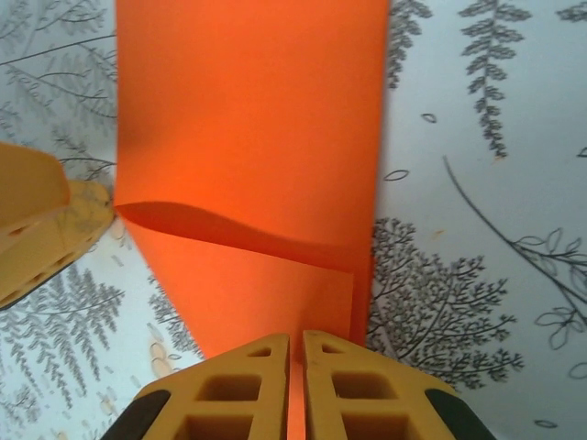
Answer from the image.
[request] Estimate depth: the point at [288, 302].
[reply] 10.4 cm
